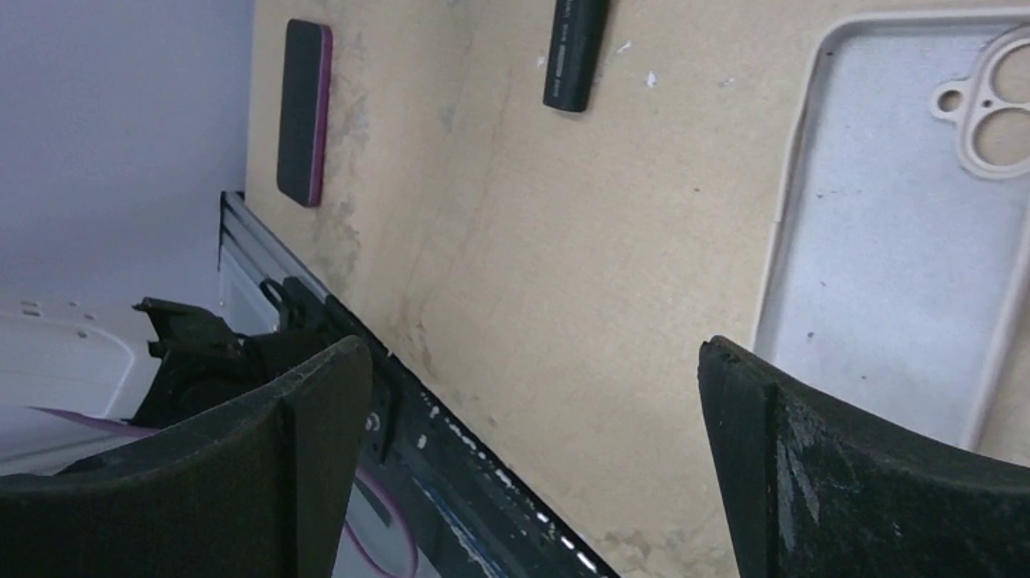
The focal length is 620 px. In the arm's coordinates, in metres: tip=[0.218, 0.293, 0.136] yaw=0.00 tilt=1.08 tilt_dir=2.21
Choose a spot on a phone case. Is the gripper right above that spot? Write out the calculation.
Phone case: pixel (945, 94)
Spot straight below the gripper: (783, 302)
Error right in the image ≈ 0.050 m
Error up in the image ≈ 0.070 m
Image right, in the arm's axes = (cos(yaw), sin(yaw)) = (cos(0.00), sin(0.00)) = (1.000, 0.000)
Image up, in the arm's axes = (-sin(yaw), cos(yaw)) = (0.000, 1.000)
Move = error right * image right + error up * image up = 0.050 * (1.000, 0.000) + 0.070 * (0.000, 1.000) = (0.050, 0.070) m
Goal = tip + move = (0.218, 0.293) + (0.050, 0.070) = (0.268, 0.363) m
Length of the move = sqrt(0.050^2 + 0.070^2) = 0.086 m
Lined up (within 0.02 m)? 0.086 >= 0.02, so no
